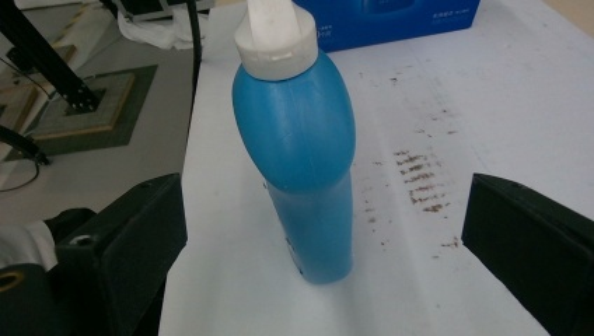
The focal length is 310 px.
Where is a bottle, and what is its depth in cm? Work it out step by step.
Pixel: (301, 153)
Opposite edges: (249, 155), (353, 120)
Span in the image = √((353 − 249)² + (155 − 120)²) = 110 px
True span ≈ 4.7 cm
Distance from the camera = focal length × true span / span in the image = 310 × 4.7 / 110 = 13.2 cm
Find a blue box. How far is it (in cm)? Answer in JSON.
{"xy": [391, 21], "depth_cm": 39.6}
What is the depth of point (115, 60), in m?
1.876
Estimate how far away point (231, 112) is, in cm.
37.7
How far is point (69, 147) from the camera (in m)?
1.435
